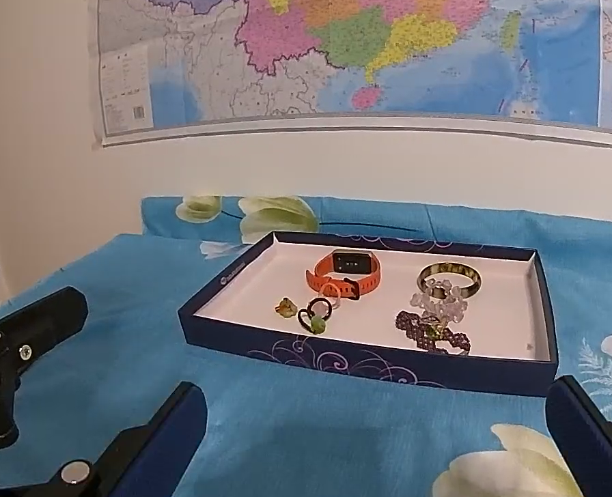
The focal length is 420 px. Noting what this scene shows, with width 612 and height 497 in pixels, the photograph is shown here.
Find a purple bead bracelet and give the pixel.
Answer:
(434,332)

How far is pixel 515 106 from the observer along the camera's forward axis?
1.349 ft

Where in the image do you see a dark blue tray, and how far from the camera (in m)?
(372, 366), 0.280 m

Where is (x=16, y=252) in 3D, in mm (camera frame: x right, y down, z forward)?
(-861, -1, 1022)

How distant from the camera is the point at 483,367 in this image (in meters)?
0.246

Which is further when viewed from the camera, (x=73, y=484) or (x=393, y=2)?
(x=393, y=2)

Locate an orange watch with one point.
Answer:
[346,271]

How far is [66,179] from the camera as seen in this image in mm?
787

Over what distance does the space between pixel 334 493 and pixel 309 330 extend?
0.158 metres

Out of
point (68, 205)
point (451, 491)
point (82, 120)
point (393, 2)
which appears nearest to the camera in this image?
point (451, 491)

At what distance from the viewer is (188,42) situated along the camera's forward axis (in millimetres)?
554

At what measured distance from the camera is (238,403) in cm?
27.7

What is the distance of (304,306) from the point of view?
0.383 meters

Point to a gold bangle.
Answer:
(449, 278)

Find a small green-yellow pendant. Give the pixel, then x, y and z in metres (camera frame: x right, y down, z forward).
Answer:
(287, 305), at (-0.017, 0.051, 0.372)

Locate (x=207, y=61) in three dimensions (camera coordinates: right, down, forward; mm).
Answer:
(-149, -268, 553)

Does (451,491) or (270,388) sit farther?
(270,388)

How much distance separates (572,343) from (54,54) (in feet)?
3.188

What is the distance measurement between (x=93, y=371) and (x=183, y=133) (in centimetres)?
40.6

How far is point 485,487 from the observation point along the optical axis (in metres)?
0.186

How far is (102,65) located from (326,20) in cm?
43.3

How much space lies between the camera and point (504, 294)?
0.363 m
